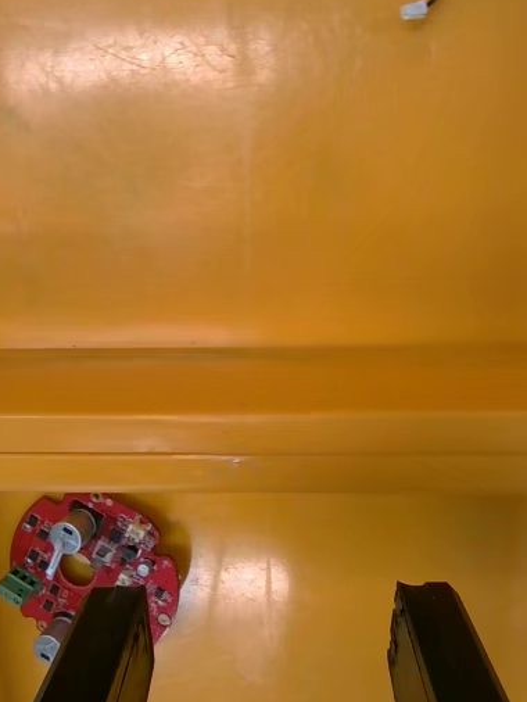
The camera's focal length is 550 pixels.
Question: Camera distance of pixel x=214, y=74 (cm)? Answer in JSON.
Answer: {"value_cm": 21.3}

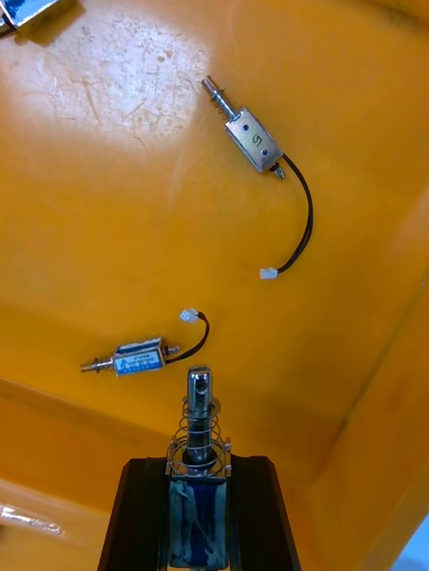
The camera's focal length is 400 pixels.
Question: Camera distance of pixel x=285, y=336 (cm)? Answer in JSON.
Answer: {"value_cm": 23.9}

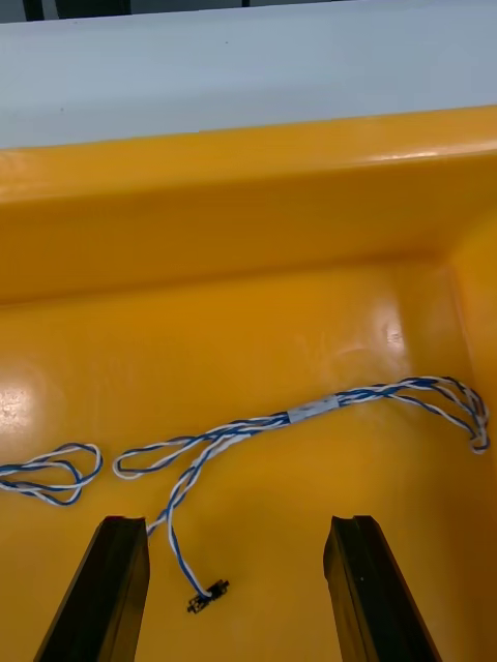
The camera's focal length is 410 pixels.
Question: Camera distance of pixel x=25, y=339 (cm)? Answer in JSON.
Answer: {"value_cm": 15.5}

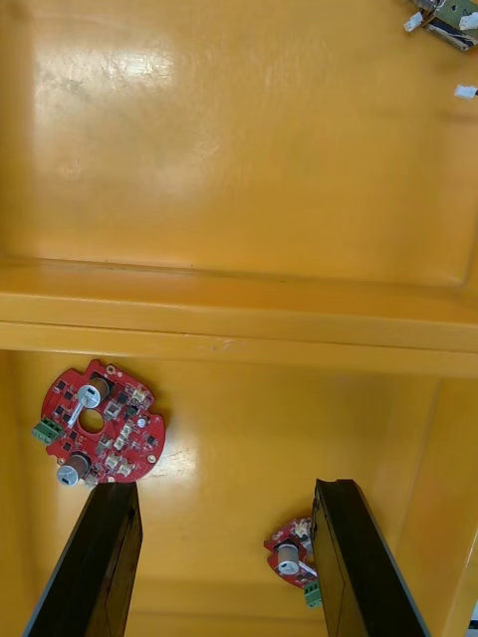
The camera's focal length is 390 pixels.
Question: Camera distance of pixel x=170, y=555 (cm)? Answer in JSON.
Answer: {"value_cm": 31.8}

